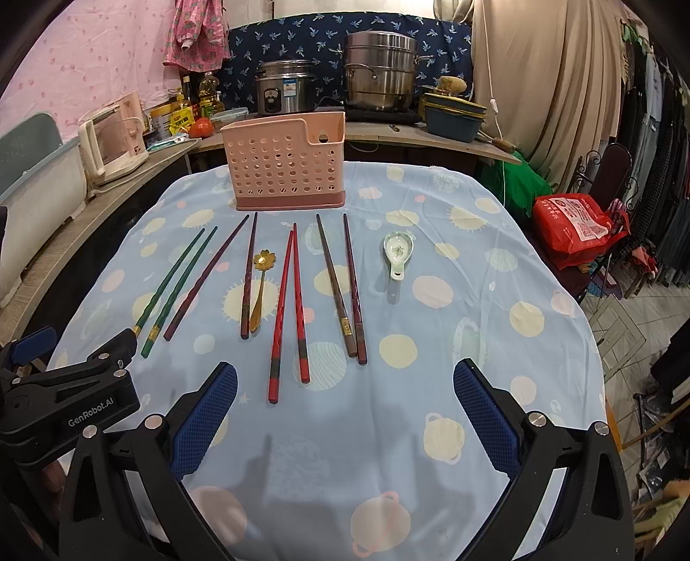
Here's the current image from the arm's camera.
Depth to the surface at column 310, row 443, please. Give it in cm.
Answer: 17.4 cm.
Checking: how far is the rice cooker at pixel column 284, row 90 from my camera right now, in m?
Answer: 0.798 m.
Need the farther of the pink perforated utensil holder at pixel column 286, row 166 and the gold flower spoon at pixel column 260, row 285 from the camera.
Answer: The pink perforated utensil holder.
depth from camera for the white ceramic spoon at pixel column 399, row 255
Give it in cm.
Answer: 32.4 cm.
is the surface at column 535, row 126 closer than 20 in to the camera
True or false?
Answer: False.
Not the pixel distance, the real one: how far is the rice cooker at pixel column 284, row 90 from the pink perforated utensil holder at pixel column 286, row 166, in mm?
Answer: 746 mm.
